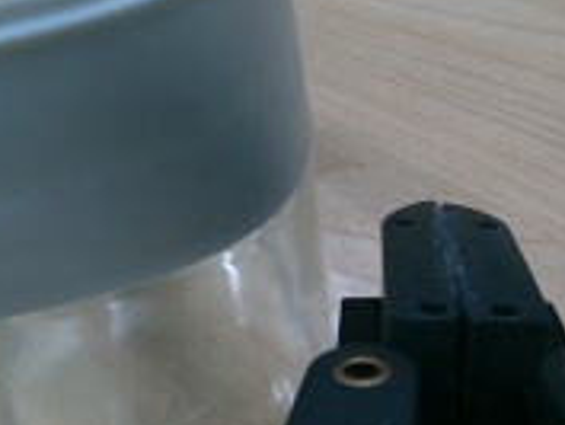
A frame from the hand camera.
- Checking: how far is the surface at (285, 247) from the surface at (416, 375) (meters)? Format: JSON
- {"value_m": 0.103}
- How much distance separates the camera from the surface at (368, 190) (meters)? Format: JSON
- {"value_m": 0.186}
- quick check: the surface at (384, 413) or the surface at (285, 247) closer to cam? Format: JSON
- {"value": "surface at (384, 413)"}
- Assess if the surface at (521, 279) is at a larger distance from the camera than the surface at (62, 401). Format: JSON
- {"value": false}
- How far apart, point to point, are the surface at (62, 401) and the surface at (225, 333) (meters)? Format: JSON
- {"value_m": 0.037}
